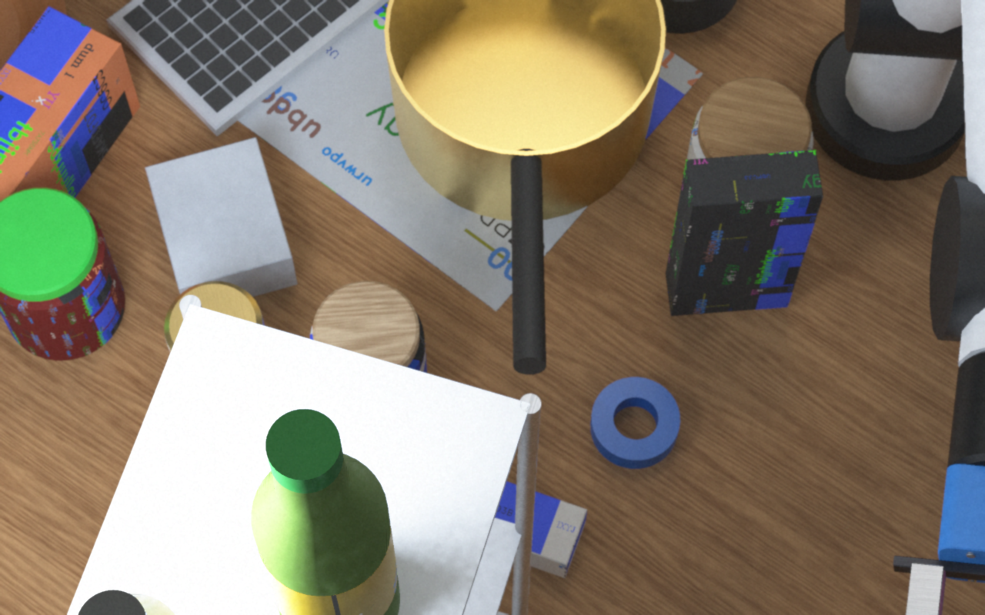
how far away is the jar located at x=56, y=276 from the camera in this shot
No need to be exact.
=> approximately 149 cm
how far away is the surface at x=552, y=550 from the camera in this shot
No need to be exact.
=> approximately 150 cm
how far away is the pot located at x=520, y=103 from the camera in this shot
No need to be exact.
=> approximately 167 cm
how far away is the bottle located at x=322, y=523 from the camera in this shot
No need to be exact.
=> approximately 91 cm
